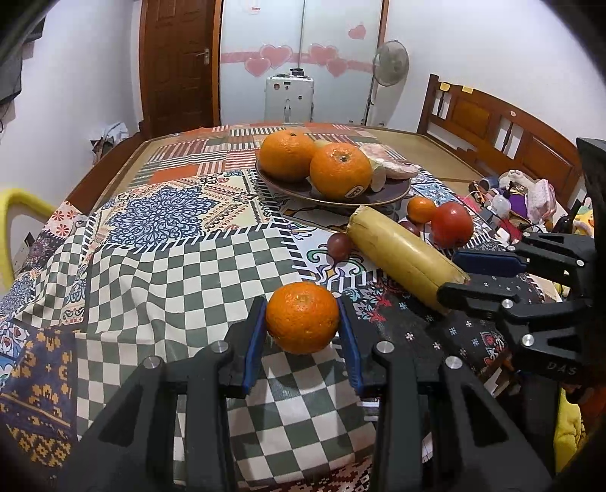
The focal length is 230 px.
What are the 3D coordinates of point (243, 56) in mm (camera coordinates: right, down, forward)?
(-515, -1597, 1449)

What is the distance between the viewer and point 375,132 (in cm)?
128.9

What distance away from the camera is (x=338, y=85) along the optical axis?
181.1cm

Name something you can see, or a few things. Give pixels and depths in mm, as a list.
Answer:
- checkered cloth (182, 280): 162 mm
- patchwork cloth (182, 242): 195 mm
- small orange (302, 317): 99 mm
- bed (447, 142): 1298 mm

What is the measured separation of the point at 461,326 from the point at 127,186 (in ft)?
3.068

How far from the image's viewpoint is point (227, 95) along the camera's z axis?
1658mm

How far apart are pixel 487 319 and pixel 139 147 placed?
1356 millimetres

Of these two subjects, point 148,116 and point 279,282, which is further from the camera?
point 148,116

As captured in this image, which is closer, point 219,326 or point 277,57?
point 219,326

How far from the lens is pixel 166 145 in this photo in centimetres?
92.4

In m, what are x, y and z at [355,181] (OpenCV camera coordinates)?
(0.048, -0.060, 0.212)

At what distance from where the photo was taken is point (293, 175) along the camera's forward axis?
24.7 cm

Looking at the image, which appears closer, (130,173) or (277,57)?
(130,173)

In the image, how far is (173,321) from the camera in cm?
13.3

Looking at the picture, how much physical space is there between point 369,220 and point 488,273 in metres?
0.104

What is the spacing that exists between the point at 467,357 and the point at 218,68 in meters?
2.192

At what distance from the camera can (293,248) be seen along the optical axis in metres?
0.198

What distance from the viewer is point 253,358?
7.8 centimetres
